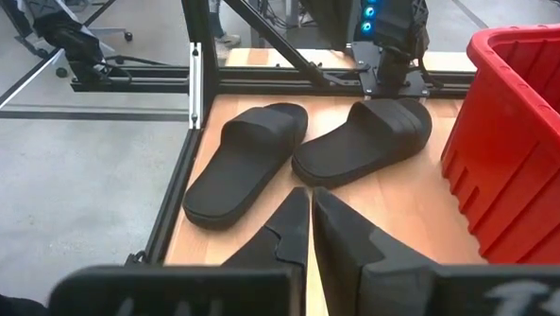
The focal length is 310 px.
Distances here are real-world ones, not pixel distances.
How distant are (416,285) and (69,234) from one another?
1583mm

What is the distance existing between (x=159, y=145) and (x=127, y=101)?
512 millimetres

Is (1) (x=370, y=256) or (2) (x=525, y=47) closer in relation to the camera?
(1) (x=370, y=256)

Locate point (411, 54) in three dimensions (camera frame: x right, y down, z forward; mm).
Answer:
(232, -183, 531)

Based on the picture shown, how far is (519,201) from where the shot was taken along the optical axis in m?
0.309

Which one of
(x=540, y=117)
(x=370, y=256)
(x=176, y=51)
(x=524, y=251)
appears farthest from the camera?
(x=176, y=51)

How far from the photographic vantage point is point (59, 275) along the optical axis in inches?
46.56

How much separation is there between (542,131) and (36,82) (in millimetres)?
2704

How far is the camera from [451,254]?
37.5 cm

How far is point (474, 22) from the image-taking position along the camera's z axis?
9.101ft

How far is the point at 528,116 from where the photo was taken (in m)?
0.273

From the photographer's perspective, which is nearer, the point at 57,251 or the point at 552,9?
the point at 57,251

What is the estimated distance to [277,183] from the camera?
0.453 m

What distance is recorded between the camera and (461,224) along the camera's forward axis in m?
0.404

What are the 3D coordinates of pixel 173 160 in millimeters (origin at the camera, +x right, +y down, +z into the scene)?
(-550, 11, 1588)

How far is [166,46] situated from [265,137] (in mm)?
2255

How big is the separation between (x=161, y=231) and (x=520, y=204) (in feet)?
1.351

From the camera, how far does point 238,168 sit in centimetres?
43.2

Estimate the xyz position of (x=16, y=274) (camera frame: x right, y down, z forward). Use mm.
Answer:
(-1012, 448, 1191)

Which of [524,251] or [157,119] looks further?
[157,119]

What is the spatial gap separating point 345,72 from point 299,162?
275 millimetres

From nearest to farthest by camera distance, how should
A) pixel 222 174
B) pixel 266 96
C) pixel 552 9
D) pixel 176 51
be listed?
pixel 222 174
pixel 266 96
pixel 176 51
pixel 552 9

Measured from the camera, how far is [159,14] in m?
2.762
